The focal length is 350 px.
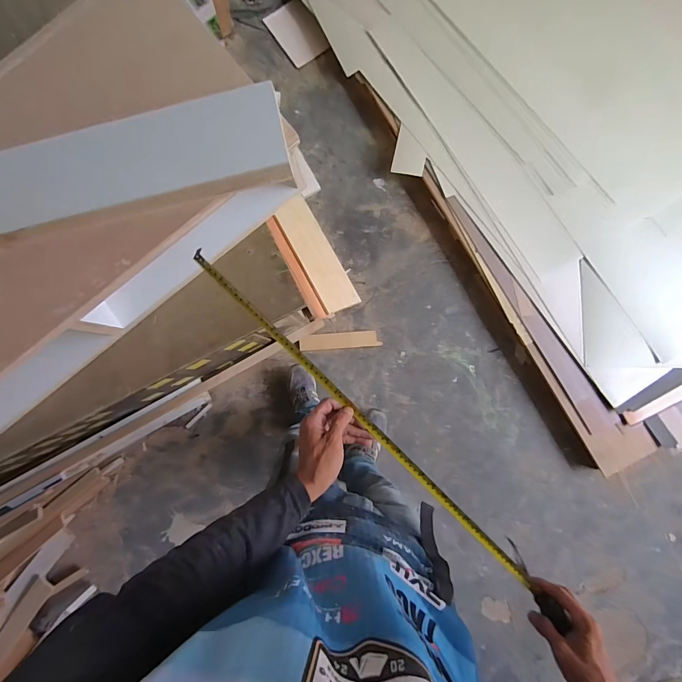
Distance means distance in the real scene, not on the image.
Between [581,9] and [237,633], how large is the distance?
2135 millimetres

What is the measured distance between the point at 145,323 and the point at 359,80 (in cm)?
136.2

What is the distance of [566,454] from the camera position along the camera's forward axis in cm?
126.9

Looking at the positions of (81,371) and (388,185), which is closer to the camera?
(81,371)

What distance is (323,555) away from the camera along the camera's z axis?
0.43 meters

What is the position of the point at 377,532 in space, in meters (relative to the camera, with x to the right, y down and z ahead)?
(0.052, 0.271, 0.500)

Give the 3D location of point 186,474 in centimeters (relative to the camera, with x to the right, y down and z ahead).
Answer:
(-60.1, 52.1, 137.7)

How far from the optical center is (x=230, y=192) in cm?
44.9

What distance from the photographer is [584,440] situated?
4.033 ft

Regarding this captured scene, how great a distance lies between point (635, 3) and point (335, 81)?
3.688 feet

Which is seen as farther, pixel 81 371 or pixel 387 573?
pixel 81 371

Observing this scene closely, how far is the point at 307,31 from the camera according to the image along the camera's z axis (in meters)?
1.45

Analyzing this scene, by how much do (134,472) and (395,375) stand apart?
1065mm

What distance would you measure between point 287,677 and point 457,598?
1.29m

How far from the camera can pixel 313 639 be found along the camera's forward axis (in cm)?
28.7

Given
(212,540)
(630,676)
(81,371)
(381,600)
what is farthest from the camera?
(630,676)

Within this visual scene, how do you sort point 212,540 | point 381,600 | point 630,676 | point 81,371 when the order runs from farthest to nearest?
point 630,676 → point 81,371 → point 212,540 → point 381,600

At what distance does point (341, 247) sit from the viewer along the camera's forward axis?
1404mm

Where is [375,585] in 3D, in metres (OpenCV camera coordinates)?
(0.037, 0.255, 0.369)

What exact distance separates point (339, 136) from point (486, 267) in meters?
0.79

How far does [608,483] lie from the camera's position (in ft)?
4.07

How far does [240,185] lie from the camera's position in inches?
17.30
